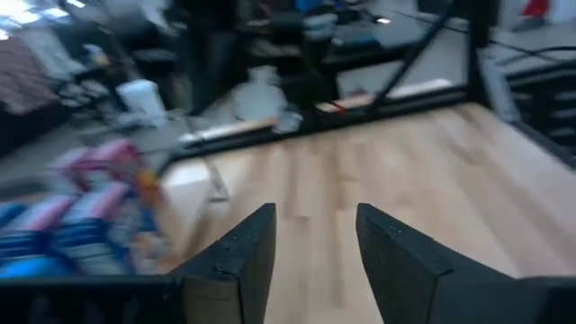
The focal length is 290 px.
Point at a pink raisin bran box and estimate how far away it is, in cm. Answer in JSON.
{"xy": [117, 165], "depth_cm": 41.2}
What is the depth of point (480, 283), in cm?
4.7
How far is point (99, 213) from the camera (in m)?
0.265
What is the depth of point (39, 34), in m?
3.673
